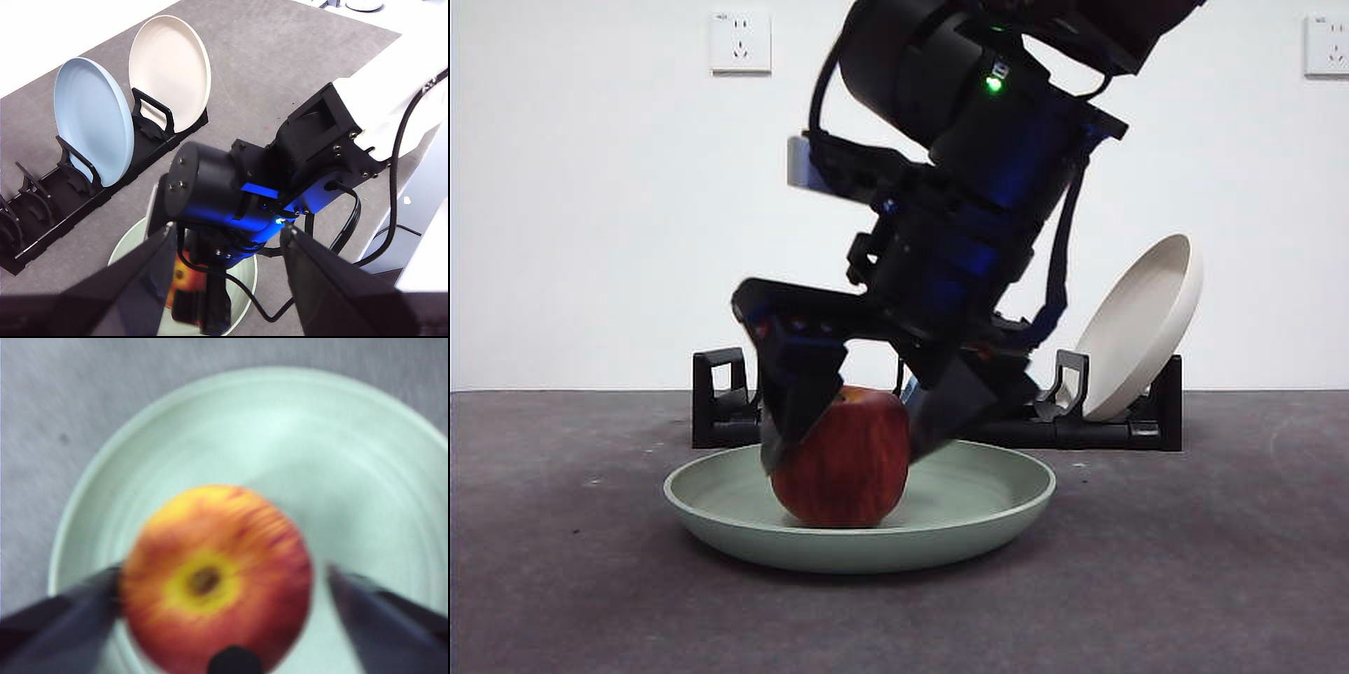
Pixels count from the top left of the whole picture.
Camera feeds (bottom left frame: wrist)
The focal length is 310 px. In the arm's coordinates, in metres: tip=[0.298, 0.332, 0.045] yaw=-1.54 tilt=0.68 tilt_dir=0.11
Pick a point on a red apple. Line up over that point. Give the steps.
Red apple: pixel (216, 576)
Where the gripper would land: (229, 566)
Gap right in the picture ~ -0.002 m
Gap up in the picture ~ -0.007 m
Picture right, in the arm's axes = (cos(yaw), sin(yaw)) = (cos(-1.54), sin(-1.54)) = (0.031, -1.000)
Picture up, in the arm's axes = (-sin(yaw), cos(yaw)) = (1.000, 0.031)
Move = gap right * picture right + gap up * picture up = -0.002 * (0.031, -1.000) + (-0.007) * (1.000, 0.031) = (-0.007, 0.002) m
Goal = tip + move = (0.298, 0.332) + (-0.007, 0.002) = (0.291, 0.334) m
Length of the move = sqrt((-0.007)**2 + 0.002**2) = 0.007 m
Lined up to begin with (within 0.02 m)? 0.007 < 0.02, so yes
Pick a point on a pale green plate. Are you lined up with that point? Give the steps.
Pale green plate: pixel (336, 463)
Where the gripper would land: (229, 566)
Gap right in the picture ~ 0.056 m
Gap up in the picture ~ 0.057 m
Picture right, in the arm's axes = (cos(yaw), sin(yaw)) = (cos(-1.54), sin(-1.54)) = (0.031, -1.000)
Picture up, in the arm's axes = (-sin(yaw), cos(yaw)) = (1.000, 0.031)
Move = gap right * picture right + gap up * picture up = 0.056 * (0.031, -1.000) + 0.057 * (1.000, 0.031) = (0.059, -0.054) m
Goal = tip + move = (0.298, 0.332) + (0.059, -0.054) = (0.357, 0.278) m
Length of the move = sqrt(0.059**2 + (-0.054)**2) = 0.080 m
Lined up (within 0.02 m)? 0.080 >= 0.02, so no
